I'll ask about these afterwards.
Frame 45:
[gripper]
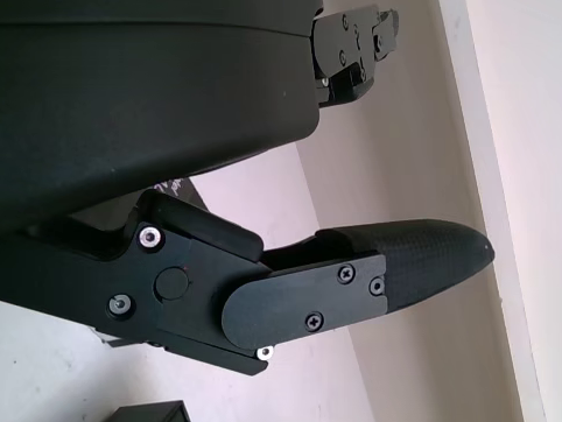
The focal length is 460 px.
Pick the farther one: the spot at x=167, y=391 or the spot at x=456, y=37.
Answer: The spot at x=456, y=37, I'd say.
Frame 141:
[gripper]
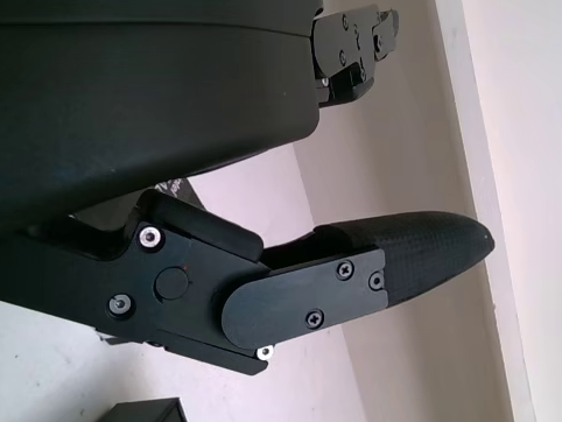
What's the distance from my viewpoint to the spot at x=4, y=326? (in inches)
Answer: 4.5 inches.
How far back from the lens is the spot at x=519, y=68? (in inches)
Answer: That's 11.8 inches.
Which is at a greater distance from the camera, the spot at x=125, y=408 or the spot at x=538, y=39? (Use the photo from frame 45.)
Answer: My answer is the spot at x=538, y=39.
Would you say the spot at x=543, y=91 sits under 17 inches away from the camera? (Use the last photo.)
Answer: yes
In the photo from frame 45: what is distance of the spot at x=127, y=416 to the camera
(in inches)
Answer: About 5.2 inches.
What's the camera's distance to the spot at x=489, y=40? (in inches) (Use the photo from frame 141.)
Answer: 11.7 inches from the camera.
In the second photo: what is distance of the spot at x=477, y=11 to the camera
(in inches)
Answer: 11.5 inches or so.
